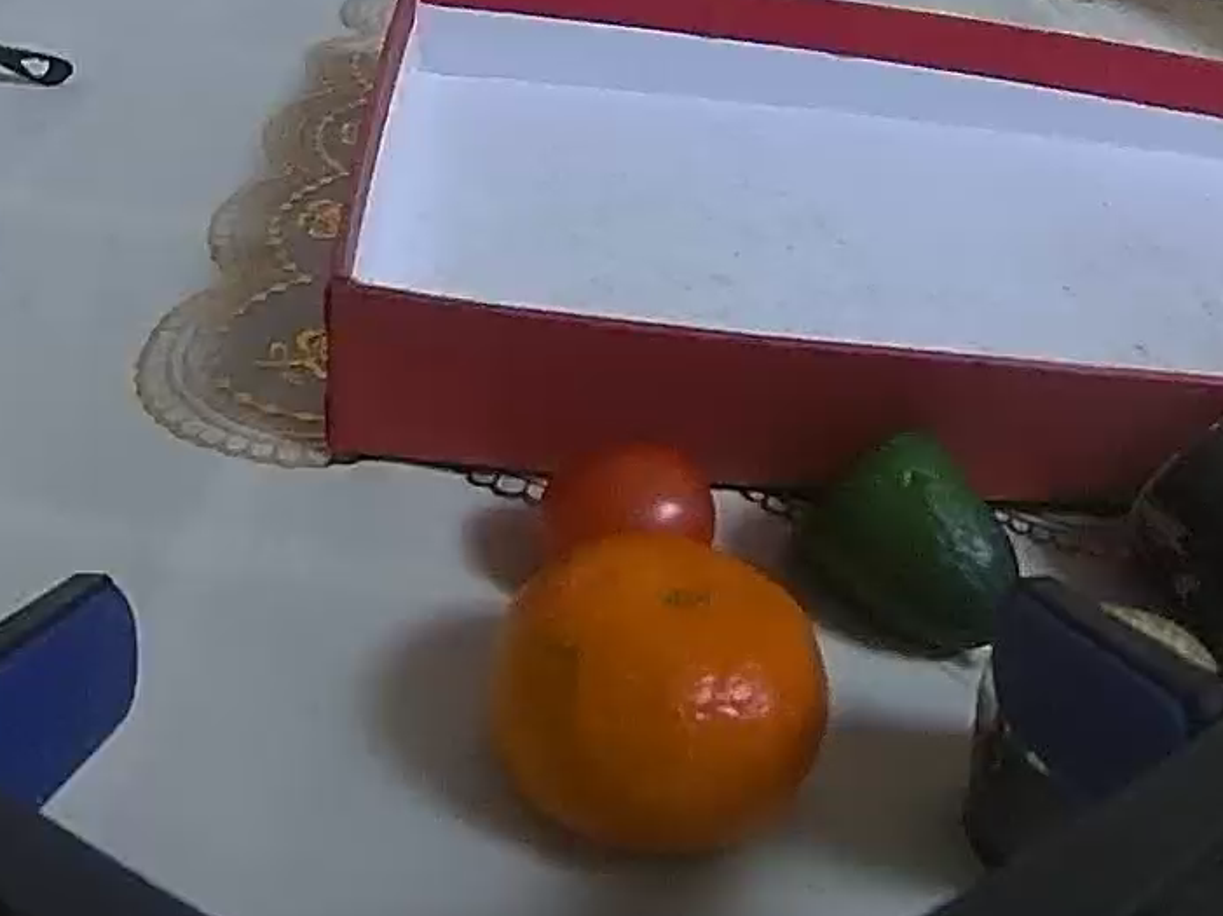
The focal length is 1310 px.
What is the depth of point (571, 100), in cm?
36.4
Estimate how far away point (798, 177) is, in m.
0.340
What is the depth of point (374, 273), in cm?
27.1
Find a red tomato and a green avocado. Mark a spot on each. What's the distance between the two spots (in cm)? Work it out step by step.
Red tomato: at (627, 498), depth ≈ 19.0 cm
Green avocado: at (904, 545), depth ≈ 19.2 cm
Gap in the image plane ≈ 4.4 cm
Depth gap = 19.2 − 19.0 = 0.2 cm
Straight-line distance = √(gap in the image plane² + depth gap²) = √(4.4² + 0.2²) = 4.4 cm
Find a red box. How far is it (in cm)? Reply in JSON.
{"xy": [955, 412], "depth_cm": 21.3}
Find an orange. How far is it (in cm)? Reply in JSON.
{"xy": [662, 691], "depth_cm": 14.6}
